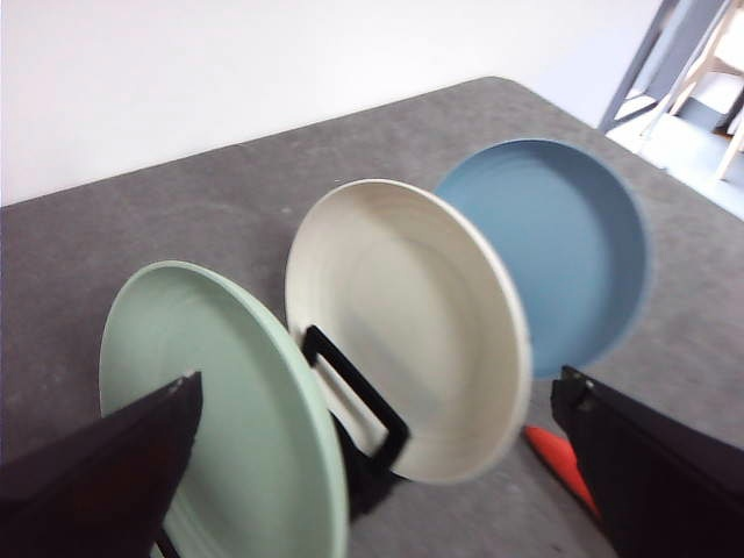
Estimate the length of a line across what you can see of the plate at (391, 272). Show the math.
True size: about 19.7 cm
Opposite edges: (323, 199), (508, 448)
Size in the image = sqrt((508 - 323)^2 + (448 - 199)^2) = 310 px
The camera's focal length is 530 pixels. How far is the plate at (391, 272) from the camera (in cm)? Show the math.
Distance = focal length * true size / size in the image = 530 * 19.7 / 310 = 33.7 cm
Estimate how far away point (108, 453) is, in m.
0.089
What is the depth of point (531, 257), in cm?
45.6
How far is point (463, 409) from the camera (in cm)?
33.2
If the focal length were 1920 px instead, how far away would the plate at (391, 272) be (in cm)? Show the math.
Distance = focal length * true size / size in the image = 1920 * 19.7 / 310 = 122.0 cm
